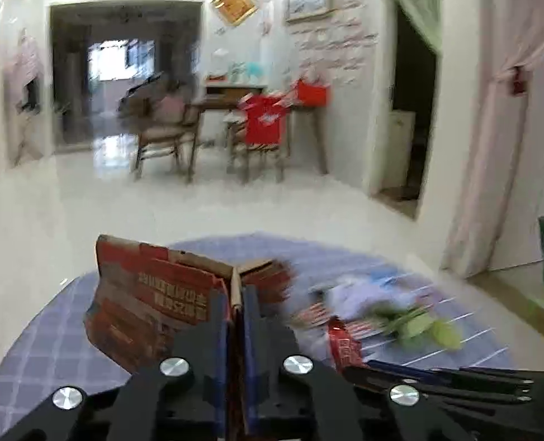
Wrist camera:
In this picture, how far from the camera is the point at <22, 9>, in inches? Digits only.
111.5
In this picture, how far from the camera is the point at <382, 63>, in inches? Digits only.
103.8
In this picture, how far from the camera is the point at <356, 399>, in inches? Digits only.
2.7
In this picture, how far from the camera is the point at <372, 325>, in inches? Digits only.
14.6
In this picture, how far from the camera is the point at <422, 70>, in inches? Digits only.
105.1
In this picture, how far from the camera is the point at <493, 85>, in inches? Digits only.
56.5
